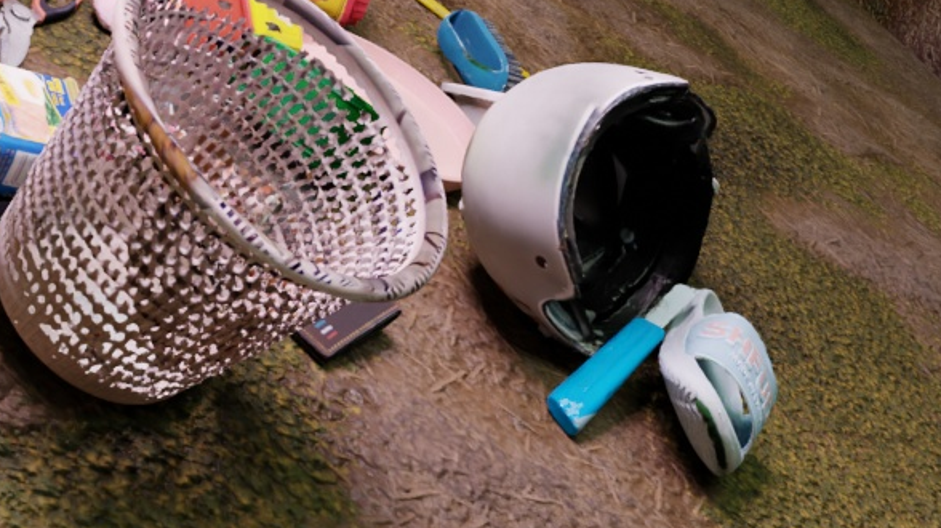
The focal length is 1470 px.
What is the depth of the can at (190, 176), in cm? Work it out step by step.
Edges: (104, 88), (289, 265)
Actual size ≈ 17.5 cm
Size in the image = √((289 - 104)² + (265 - 88)²) = 256 px
Depth = focal length · actual size / size in the image = 1470 · 17.5 / 256 = 100.5 cm
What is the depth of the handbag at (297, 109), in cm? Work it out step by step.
Edges: (240, 62), (364, 156)
Actual size ≈ 12.5 cm
Size in the image = √((364 - 240)² + (156 - 62)²) = 156 px
Depth = focal length · actual size / size in the image = 1470 · 12.5 / 156 = 117.8 cm
